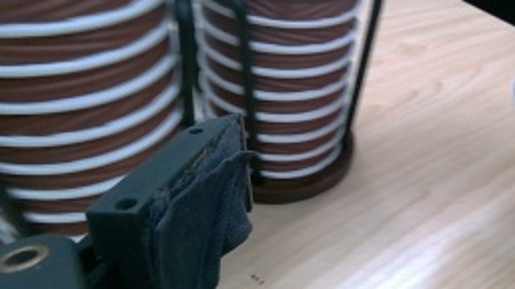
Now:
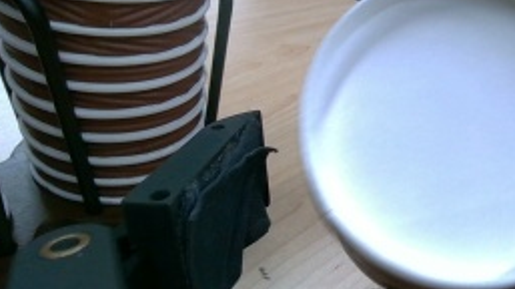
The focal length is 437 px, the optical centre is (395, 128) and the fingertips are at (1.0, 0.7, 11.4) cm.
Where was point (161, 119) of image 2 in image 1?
[317, 103]
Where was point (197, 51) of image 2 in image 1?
[349, 44]
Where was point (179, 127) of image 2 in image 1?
[330, 112]
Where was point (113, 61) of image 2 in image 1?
[289, 50]
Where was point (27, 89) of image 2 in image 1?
[218, 73]
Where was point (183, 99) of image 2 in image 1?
[335, 87]
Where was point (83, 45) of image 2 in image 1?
[268, 35]
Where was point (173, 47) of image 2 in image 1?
[334, 39]
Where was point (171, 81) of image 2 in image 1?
[329, 70]
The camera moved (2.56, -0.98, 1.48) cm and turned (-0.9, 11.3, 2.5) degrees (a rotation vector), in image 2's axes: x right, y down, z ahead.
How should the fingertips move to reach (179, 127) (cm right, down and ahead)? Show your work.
Match in image 1: (330, 112)
Lens distortion: small
With the camera's turn undone = (330, 112) rotated by (0.9, -11.3, -2.5) degrees = (237, 109)
Parallax in x = 237 - 179 = 58 px
Pixels from centre = 237 - 395 = -158 px
Depth = (focal length * move right - pixels from centre * move ahead) / parallax = (437 * 2.56 - (-158) * 1.48) / 58 = (1118.72 - (-233.84)) / 58 = 1352.56 / 58 = 23.3 cm
Right of the camera = (x - centre x) * depth / focal length = (179 - 395) * 23.3 / 437 = -11.5 cm
Down from the camera = (y - centre y) * depth / focal length = (127 - 128) * 23.3 / 437 = -0.1 cm
From the fingertips = (right, down, depth) - fingertips = (-11.5, -0.1, 23.3) - (1.0, 0.7, 11.4) = (-12.5, -0.8, 11.9) cm
Between the fingers? no
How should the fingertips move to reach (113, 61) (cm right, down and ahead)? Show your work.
Match in image 1: (289, 50)
Lens distortion: small
With the camera's turn undone = (289, 50) rotated by (0.9, -11.3, -2.5) degrees = (188, 44)
Parallax in x = 188 - 113 = 75 px
Pixels from centre = 188 - 395 = -207 px
Depth = (focal length * move right - pixels from centre * move ahead) / parallax = (437 * 2.56 - (-207) * 1.48) / 75 = (1118.72 - (-306.36)) / 75 = 1425.08 / 75 = 19.0 cm
Right of the camera ~ -12.4 cm
Down from the camera ~ -3.0 cm
From the fingertips = (right, down, depth) - fingertips = (-12.4, -3.0, 19.0) - (1.0, 0.7, 11.4) = (-13.4, -3.7, 7.6) cm
Between the fingers? no
